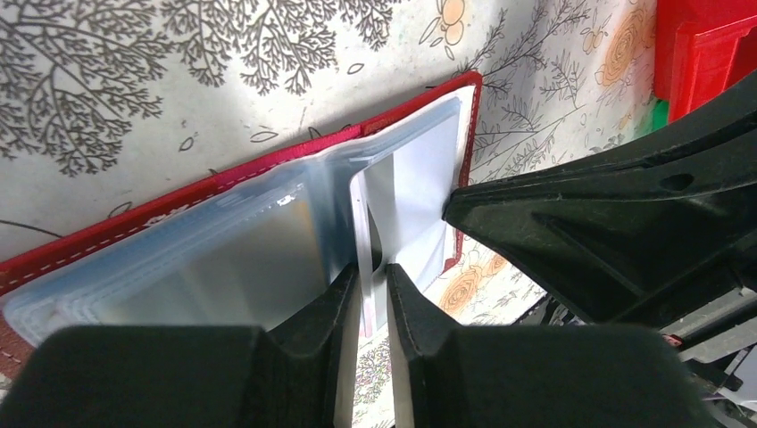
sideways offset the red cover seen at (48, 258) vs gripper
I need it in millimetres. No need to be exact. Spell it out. Left seventy millimetres.
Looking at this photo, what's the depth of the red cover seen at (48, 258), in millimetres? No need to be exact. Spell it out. Eighty-two millimetres.
